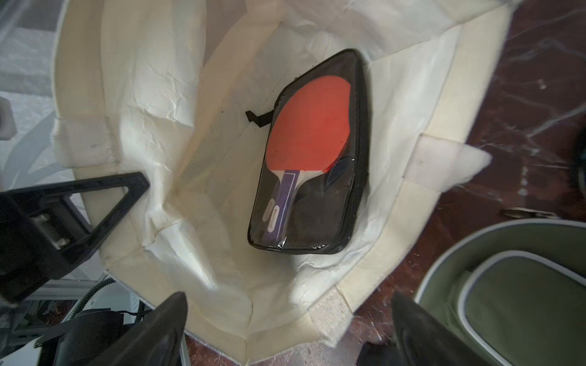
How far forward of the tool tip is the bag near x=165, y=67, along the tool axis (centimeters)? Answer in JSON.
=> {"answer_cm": 13.8}
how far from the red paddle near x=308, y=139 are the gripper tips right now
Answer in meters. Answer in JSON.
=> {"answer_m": 0.210}
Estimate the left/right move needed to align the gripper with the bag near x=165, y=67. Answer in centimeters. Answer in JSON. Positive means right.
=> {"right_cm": -10.7}
